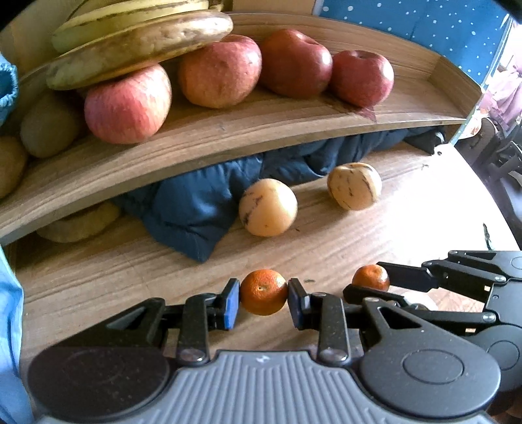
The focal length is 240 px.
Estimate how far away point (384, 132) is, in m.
0.25
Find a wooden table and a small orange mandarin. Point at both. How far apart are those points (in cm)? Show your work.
Wooden table: pixel (342, 241), depth ≈ 21.4 cm
Small orange mandarin: pixel (261, 287), depth ≈ 13.5 cm
Difference across the image ≈ 7.7 cm
Depth difference = 21.4 − 13.5 = 7.9 cm
Total distance = √(difference across the image² + depth difference²) = √(7.7² + 7.9²) = 11.0 cm
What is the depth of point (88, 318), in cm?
15.0
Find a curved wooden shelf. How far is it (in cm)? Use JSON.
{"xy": [228, 130], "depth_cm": 16.9}
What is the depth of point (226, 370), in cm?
5.5
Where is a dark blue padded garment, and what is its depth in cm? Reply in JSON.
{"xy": [195, 209], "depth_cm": 17.6}
